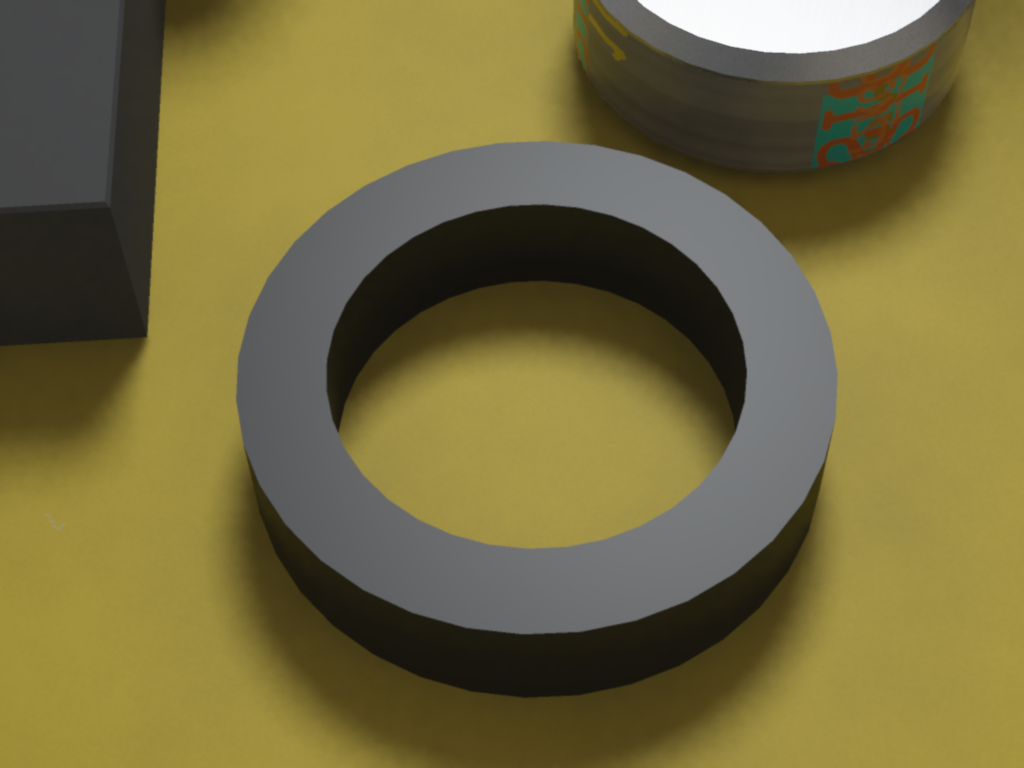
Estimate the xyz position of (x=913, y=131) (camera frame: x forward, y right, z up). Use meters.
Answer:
(0.406, 0.084, 0.053)

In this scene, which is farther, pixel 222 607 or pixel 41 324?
pixel 41 324

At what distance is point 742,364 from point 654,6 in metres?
0.080

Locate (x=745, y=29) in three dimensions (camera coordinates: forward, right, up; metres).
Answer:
(0.380, 0.046, 0.070)

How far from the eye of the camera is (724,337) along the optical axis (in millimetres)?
363

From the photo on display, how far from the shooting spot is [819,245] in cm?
39.4

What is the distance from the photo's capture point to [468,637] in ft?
1.054

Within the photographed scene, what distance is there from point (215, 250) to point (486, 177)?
0.201 feet

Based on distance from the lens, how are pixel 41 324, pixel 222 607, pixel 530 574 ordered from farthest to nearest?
1. pixel 41 324
2. pixel 222 607
3. pixel 530 574

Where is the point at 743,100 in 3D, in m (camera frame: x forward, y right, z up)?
(0.384, 0.046, 0.056)

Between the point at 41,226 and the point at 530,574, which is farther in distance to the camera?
the point at 41,226

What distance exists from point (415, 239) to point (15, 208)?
2.91 inches

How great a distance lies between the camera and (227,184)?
0.406 meters

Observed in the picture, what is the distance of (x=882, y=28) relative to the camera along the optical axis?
380 millimetres

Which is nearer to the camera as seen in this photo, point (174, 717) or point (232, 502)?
point (174, 717)

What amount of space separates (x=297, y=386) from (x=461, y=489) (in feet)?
0.125

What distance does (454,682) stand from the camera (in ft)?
1.106

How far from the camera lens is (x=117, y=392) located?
0.376 m

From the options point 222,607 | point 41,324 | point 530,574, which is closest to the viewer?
point 530,574

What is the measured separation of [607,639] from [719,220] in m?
0.090

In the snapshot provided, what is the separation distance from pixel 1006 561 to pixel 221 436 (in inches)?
5.85

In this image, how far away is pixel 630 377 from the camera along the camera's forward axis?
376 millimetres

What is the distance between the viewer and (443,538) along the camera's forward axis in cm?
32.8
